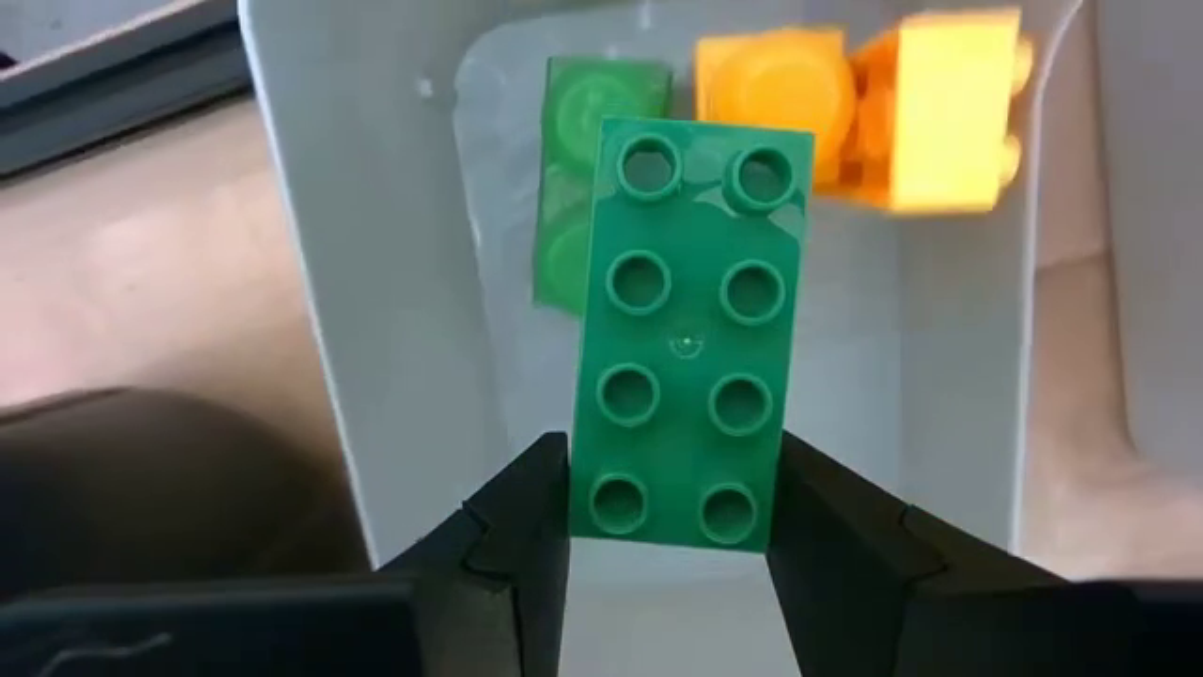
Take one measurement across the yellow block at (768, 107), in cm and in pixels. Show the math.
Real span ≈ 2.9 cm
Endpoints: (696, 107), (854, 107)
Span in the image = 854 − 696 = 158 px
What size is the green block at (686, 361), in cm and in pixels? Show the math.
Real span ≈ 5.8 cm
Endpoints: (671, 542), (707, 124)
Span in the image = √((707 − 671)² + (542 − 124)²) = 420 px
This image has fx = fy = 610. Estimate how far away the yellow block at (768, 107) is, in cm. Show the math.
Depth = focal length × real span ÷ span in the image = 610 × 2.9 ÷ 158 = 11.2 cm
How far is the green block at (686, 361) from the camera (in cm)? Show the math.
Depth = focal length × real span ÷ span in the image = 610 × 5.8 ÷ 420 = 8.4 cm
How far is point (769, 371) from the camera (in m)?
0.084
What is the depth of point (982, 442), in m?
0.145
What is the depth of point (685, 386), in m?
0.085
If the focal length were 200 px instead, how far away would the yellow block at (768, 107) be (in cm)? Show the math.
Depth = focal length × real span ÷ span in the image = 200 × 2.9 ÷ 158 = 3.7 cm
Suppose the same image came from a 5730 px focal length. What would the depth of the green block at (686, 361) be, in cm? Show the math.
Depth = focal length × real span ÷ span in the image = 5730 × 5.8 ÷ 420 = 79.1 cm
